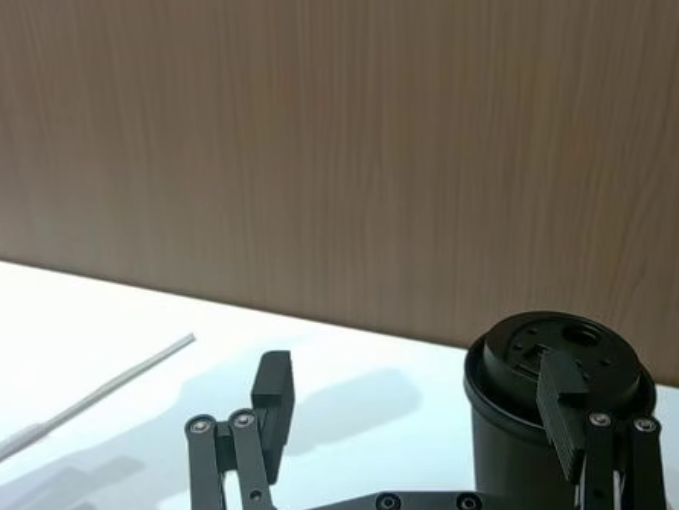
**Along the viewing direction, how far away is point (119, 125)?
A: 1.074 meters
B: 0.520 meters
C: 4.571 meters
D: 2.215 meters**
B: 0.520 meters

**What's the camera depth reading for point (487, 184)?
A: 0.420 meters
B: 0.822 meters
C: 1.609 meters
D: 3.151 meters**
A: 0.420 meters

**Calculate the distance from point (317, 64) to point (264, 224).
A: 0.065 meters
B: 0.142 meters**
B: 0.142 meters

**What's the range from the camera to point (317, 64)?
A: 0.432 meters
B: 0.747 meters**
A: 0.432 meters

